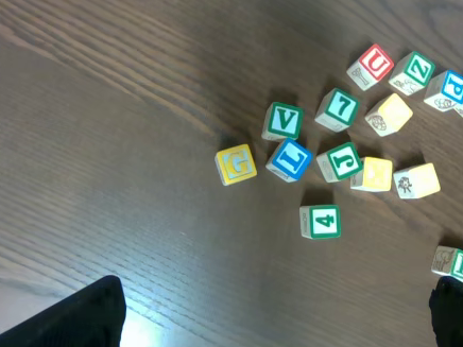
Query: In this wrist-camera shot, is the blue-lettered cube at (x=288, y=163) to the right or the left of the block at (x=390, y=115)?
(a) right (b) left
Result: b
Query: Is the block at (x=390, y=115) found to the left or right of the yellow cube at (x=236, y=168) in this wrist-cam image?
(a) left (b) right
Result: b
Query: Is the yellow cube at (x=236, y=168) narrower than 2 in or not?
(a) Yes (b) No
Result: a
